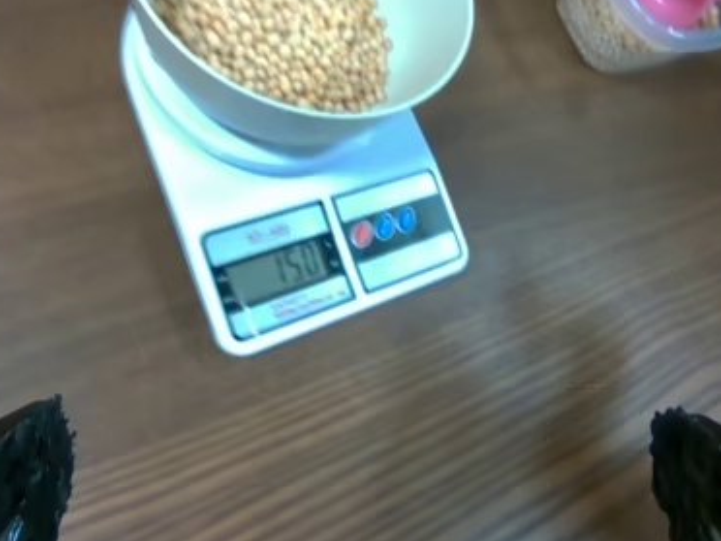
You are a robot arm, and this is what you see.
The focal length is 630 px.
Which way is the scale seen at <318, 231>, left or right of the gripper jaws?
left

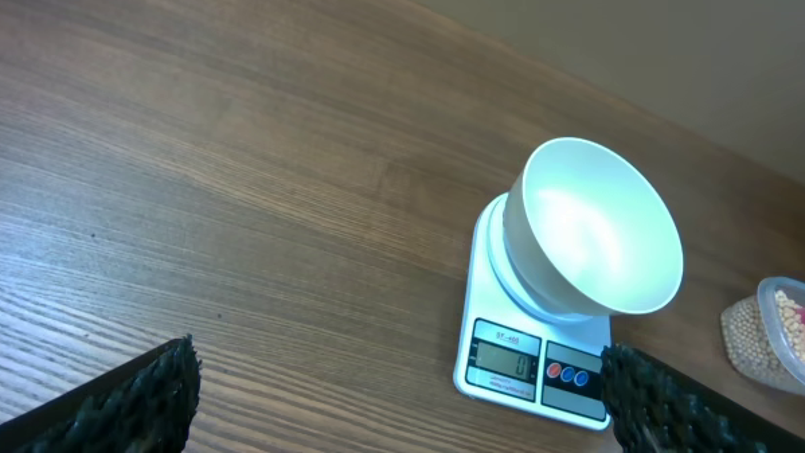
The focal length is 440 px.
Which way is the display seen at <497, 359>, left or right of the gripper jaws?
right

